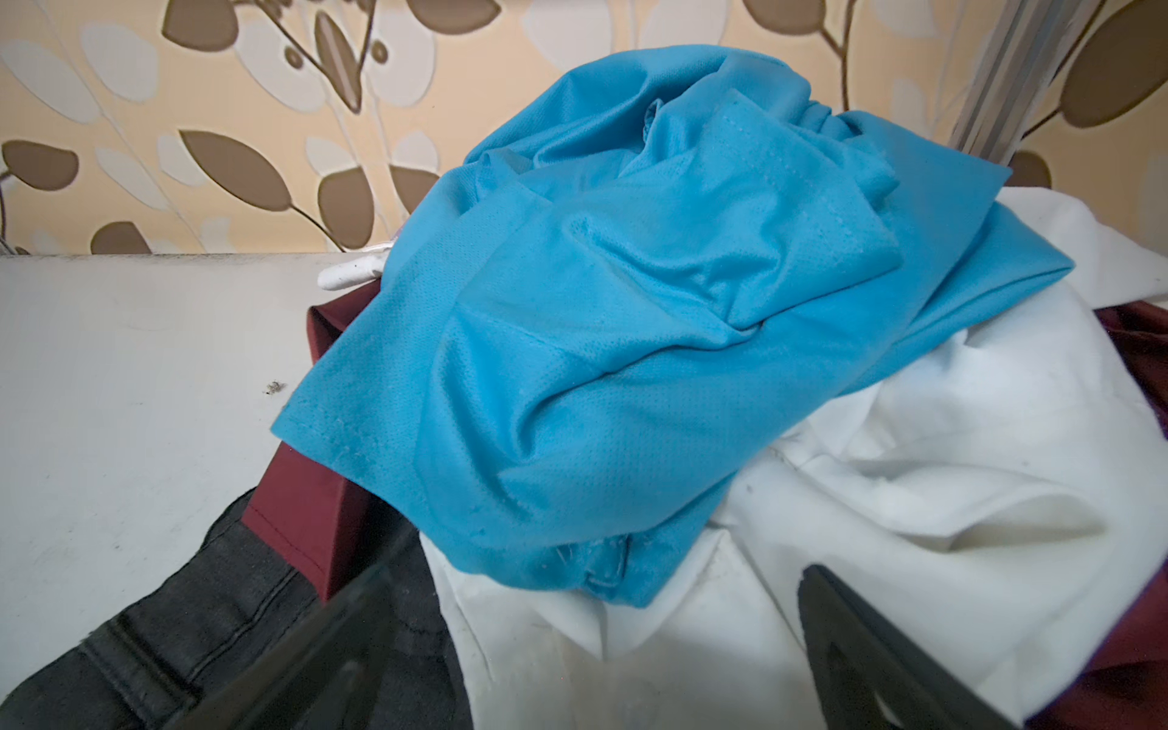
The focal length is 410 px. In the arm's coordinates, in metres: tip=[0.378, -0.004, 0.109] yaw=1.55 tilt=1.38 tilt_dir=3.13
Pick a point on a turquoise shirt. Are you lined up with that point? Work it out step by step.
Turquoise shirt: pixel (631, 317)
Where the gripper would land if lowered vertically: (597, 712)
Error right in the image ≈ 0.014 m
Error up in the image ≈ 0.067 m
Image right, in the arm's axes = (cos(yaw), sin(yaw)) = (cos(1.55), sin(1.55)) = (0.021, 1.000)
Image up, in the arm's axes = (-sin(yaw), cos(yaw)) = (-1.000, 0.021)
Move = error right · image right + error up · image up = 0.014 · (0.021, 1.000) + 0.067 · (-1.000, 0.021) = (-0.067, 0.015) m
New position = tip + move = (0.378, -0.004) + (-0.067, 0.015) = (0.311, 0.011) m
Length of the move = √((-0.067)² + 0.015²) = 0.069 m
Lined up (within 0.02 m)? 0.069 ≥ 0.02, so no
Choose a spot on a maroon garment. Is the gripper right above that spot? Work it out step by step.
Maroon garment: pixel (302, 518)
Where the gripper would land if lowered vertically: (597, 712)
Error right in the image ≈ -0.125 m
Error up in the image ≈ 0.056 m
Image right, in the arm's axes = (cos(yaw), sin(yaw)) = (cos(1.55), sin(1.55)) = (0.021, 1.000)
Image up, in the arm's axes = (-sin(yaw), cos(yaw)) = (-1.000, 0.021)
Move = error right · image right + error up · image up = -0.125 · (0.021, 1.000) + 0.056 · (-1.000, 0.021) = (-0.059, -0.124) m
New position = tip + move = (0.378, -0.004) + (-0.059, -0.124) = (0.319, -0.128) m
Length of the move = √((-0.059)² + (-0.124)²) = 0.137 m
Lined up (within 0.02 m)? 0.137 ≥ 0.02, so no
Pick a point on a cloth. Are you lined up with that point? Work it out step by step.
Cloth: pixel (190, 631)
Where the gripper would land if lowered vertically: (597, 712)
Error right in the image ≈ -0.176 m
Error up in the image ≈ 0.029 m
Image right, in the arm's axes = (cos(yaw), sin(yaw)) = (cos(1.55), sin(1.55)) = (0.021, 1.000)
Image up, in the arm's axes = (-sin(yaw), cos(yaw)) = (-1.000, 0.021)
Move = error right · image right + error up · image up = -0.176 · (0.021, 1.000) + 0.029 · (-1.000, 0.021) = (-0.033, -0.175) m
New position = tip + move = (0.378, -0.004) + (-0.033, -0.175) = (0.345, -0.179) m
Length of the move = √((-0.033)² + (-0.175)²) = 0.178 m
Lined up (within 0.02 m)? 0.178 ≥ 0.02, so no
